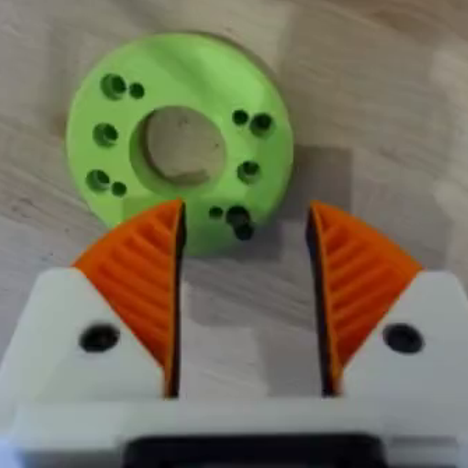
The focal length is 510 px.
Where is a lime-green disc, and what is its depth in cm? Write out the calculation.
Position in the image: (186, 70)
Edges: (75, 101), (290, 176)
Apparent size = √((290 - 75)² + (176 - 101)²) = 228 px
Real size ≈ 8.9 cm
Depth = focal length × real size / apparent size = 510 × 8.9 / 228 = 19.9 cm
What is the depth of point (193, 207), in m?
0.21
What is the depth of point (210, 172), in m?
0.22
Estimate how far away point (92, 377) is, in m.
0.11
